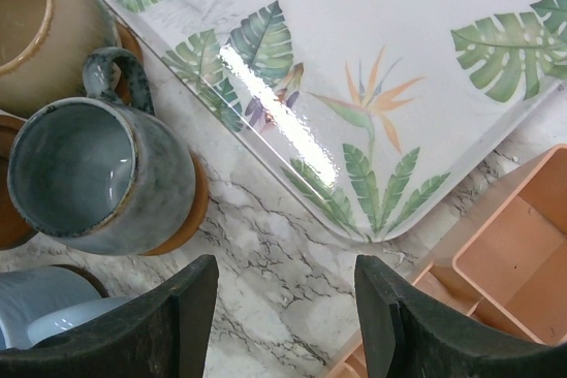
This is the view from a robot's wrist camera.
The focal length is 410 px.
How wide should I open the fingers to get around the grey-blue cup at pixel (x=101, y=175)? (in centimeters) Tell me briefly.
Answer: roughly 10.2 centimeters
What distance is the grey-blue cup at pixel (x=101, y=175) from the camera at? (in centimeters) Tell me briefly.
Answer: Roughly 28.9 centimeters.
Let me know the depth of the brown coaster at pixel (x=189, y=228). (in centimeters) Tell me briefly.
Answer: 29.6 centimeters from the camera.
